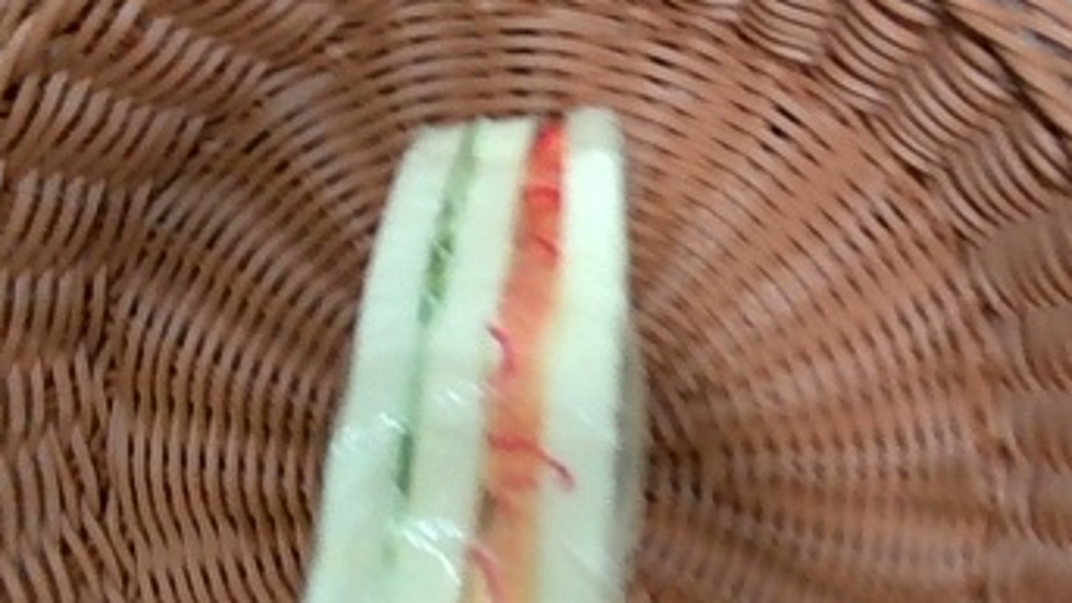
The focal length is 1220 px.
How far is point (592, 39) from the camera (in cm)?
27.7
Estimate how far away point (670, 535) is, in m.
0.290
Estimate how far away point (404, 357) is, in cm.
22.4
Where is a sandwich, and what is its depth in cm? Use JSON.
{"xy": [476, 513], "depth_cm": 20.4}
